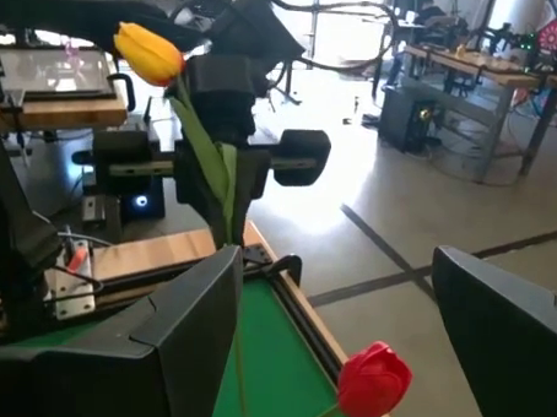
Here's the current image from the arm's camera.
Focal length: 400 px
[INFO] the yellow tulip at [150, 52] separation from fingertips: 22.2 centimeters.
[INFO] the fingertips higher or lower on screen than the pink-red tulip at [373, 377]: Higher.
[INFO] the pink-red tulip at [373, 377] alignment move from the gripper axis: 2.2 centimeters to the right, 9.9 centimeters down.
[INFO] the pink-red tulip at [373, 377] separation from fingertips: 11.8 centimeters.
